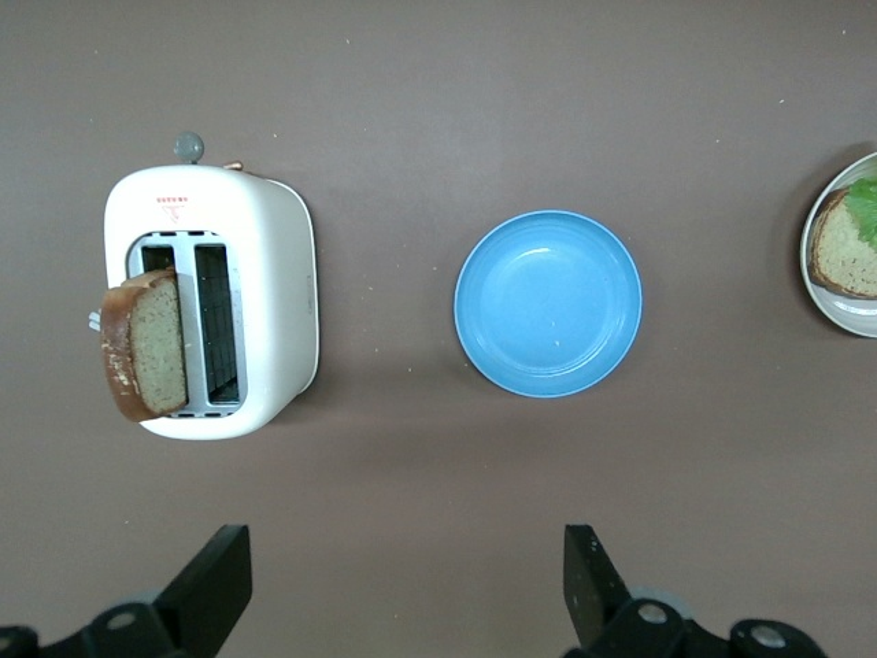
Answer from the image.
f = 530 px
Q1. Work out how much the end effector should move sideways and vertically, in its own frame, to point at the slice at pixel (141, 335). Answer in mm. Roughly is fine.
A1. left 202 mm, up 44 mm

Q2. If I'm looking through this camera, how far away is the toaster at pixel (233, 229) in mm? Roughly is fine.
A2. 409 mm

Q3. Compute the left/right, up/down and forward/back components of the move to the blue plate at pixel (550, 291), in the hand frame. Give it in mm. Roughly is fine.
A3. right 125 mm, up 73 mm, forward 416 mm

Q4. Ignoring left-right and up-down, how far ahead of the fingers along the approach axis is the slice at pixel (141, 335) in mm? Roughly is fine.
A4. 210 mm

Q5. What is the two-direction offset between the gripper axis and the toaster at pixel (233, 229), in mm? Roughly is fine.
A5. left 152 mm, up 122 mm

